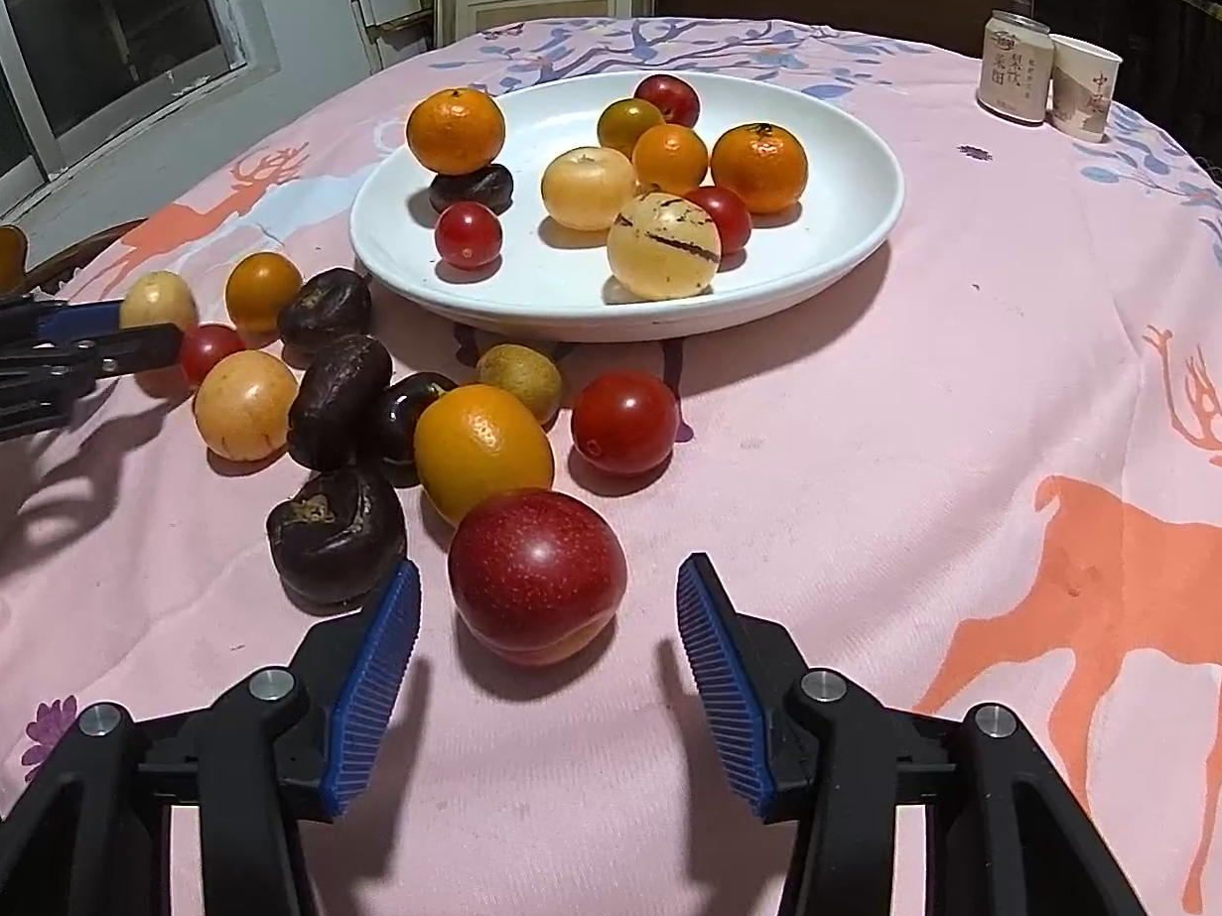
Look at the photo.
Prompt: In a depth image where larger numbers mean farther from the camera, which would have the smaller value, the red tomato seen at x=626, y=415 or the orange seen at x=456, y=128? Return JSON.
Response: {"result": "the red tomato"}

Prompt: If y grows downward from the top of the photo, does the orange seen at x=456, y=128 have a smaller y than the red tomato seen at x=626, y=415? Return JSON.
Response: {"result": "yes"}

